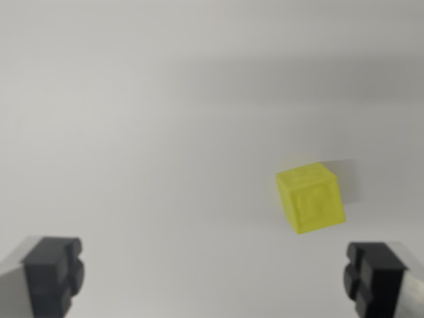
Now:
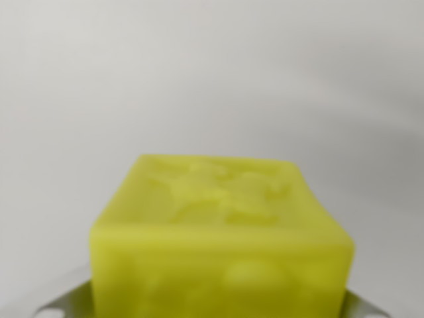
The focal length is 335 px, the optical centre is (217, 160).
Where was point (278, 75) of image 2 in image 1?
[345, 133]
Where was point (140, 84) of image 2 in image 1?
[230, 181]
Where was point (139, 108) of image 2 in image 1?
[235, 201]
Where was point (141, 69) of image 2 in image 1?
[228, 169]
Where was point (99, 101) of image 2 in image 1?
[200, 206]
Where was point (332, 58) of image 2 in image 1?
[388, 103]
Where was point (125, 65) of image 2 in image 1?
[214, 171]
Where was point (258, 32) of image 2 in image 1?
[316, 105]
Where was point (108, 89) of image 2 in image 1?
[205, 194]
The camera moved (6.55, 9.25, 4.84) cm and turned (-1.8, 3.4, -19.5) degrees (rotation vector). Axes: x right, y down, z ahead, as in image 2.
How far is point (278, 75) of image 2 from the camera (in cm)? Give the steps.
Same point in image 1: (345, 133)
Lens distortion: small
Corrected for the turn = (345, 133) rotated by (1.8, -3.4, 19.5) degrees = (327, 163)
Parallax in y = 163 − 75 = 88 px
Pixels from centre = 163 − 160 = 3 px
Depth = (focal length × move down − pixels from centre × move ahead) / parallax = (335 × 9.25 − 3 × 4.84) / 88 = (3098.75 − 14.52) / 88 = 3084.23 / 88 = 35.0 cm
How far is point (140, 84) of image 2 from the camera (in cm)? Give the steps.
Same point in image 1: (230, 181)
Lens distortion: small
Corrected for the turn = (230, 181) rotated by (1.8, -3.4, 19.5) degrees = (205, 170)
Parallax in y = 170 − 84 = 86 px
Pixels from centre = 170 − 160 = 10 px
Depth = (focal length × move down − pixels from centre × move ahead) / parallax = (335 × 9.25 − 10 × 4.84) / 86 = (3098.75 − 48.4) / 86 = 3050.35 / 86 = 35.5 cm
